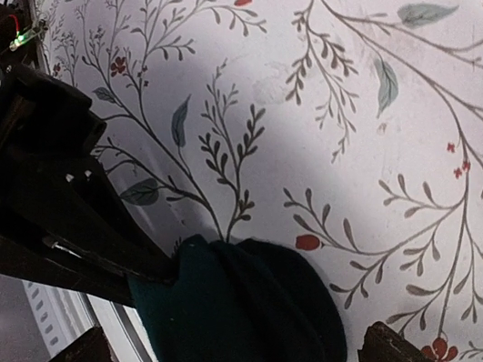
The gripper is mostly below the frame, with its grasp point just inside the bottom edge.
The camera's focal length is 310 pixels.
sideways move to the fabric at (246, 332) = Right 0.4 centimeters.
